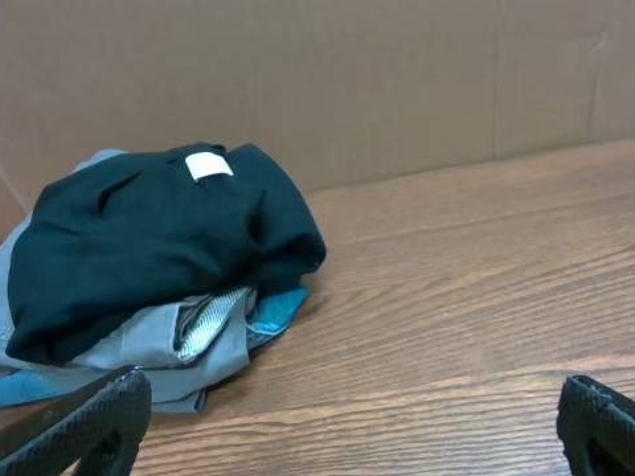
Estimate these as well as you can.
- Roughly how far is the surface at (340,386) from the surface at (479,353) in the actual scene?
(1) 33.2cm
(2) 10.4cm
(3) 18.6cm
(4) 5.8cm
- (2)
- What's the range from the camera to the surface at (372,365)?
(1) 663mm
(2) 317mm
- (2)
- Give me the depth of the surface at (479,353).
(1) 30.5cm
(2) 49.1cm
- (1)
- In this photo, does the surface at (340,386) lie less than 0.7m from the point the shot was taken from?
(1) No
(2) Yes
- (2)
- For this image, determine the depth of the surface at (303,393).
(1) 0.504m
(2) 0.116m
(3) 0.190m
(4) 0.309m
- (4)
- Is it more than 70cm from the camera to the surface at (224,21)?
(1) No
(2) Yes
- (1)
